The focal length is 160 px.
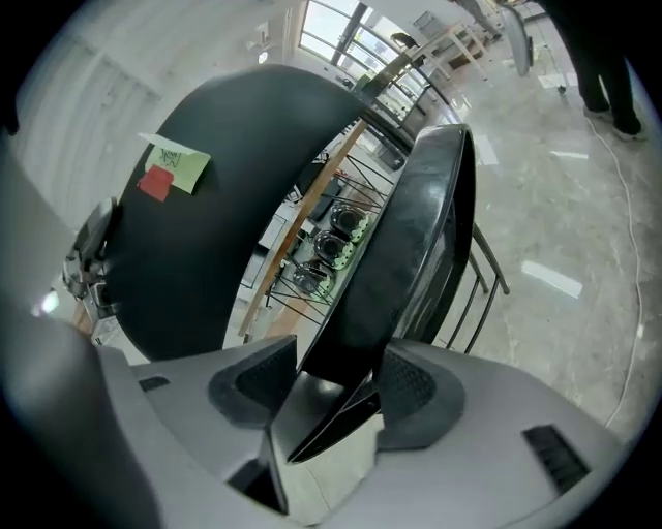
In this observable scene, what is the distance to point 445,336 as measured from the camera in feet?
1.89

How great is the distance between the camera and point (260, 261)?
2.62 m

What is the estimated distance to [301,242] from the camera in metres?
2.40

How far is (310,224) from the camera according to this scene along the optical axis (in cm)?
192.9

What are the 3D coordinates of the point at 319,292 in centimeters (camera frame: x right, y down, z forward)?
(-12.3, 33.0, 157.4)

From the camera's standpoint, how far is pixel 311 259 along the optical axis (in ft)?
5.68

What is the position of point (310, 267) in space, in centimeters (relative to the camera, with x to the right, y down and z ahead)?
(-21.6, 6.8, 164.4)

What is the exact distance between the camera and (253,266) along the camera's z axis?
2.62 meters

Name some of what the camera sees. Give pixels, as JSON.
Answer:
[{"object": "green sticky note", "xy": [177, 163]}]

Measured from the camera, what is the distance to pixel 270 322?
203.0 cm

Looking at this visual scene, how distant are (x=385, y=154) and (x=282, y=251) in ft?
6.03

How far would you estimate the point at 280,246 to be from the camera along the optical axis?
1.647 feet

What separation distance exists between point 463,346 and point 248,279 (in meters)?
2.99

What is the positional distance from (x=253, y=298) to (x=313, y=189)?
1.433ft
